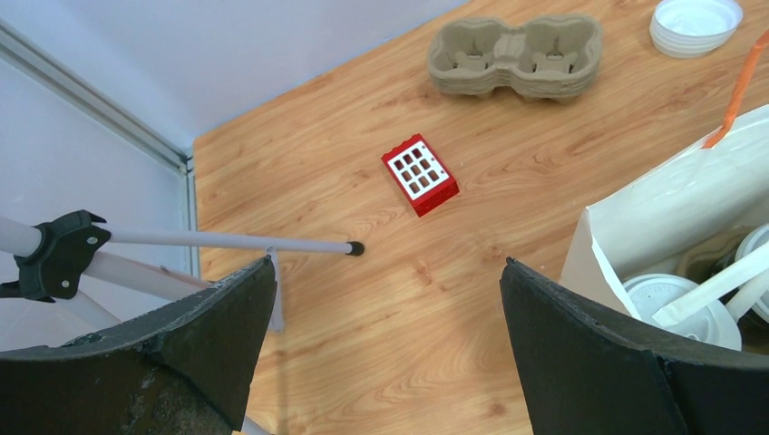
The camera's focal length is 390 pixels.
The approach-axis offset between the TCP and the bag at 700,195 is 8.8 centimetres.
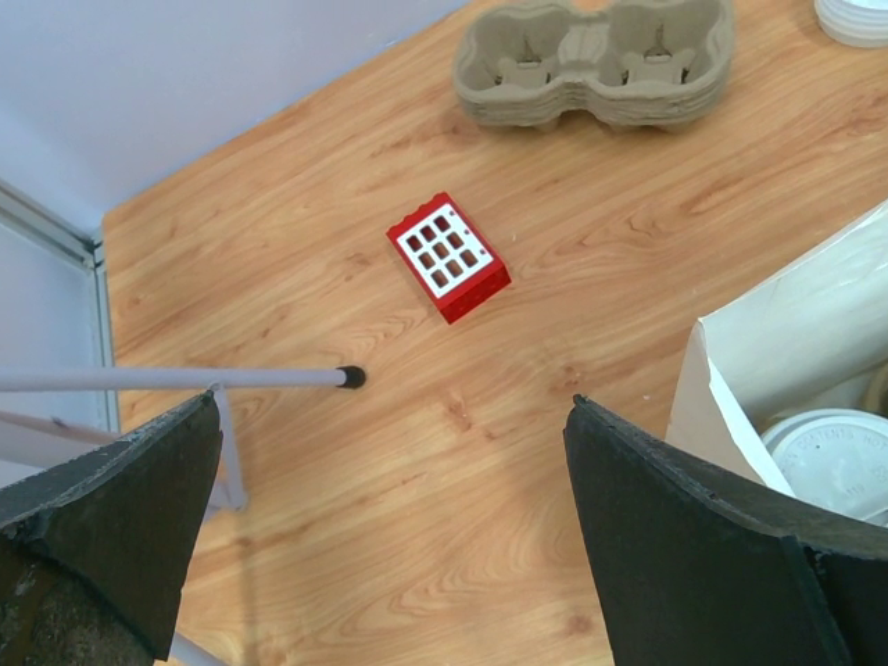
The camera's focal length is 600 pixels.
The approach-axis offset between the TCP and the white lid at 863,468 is 4.5 centimetres.
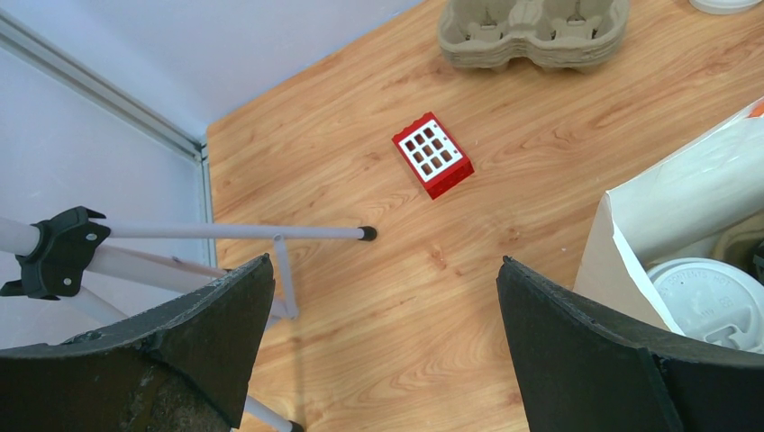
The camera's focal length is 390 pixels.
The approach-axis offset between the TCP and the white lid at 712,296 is 4.4 centimetres.
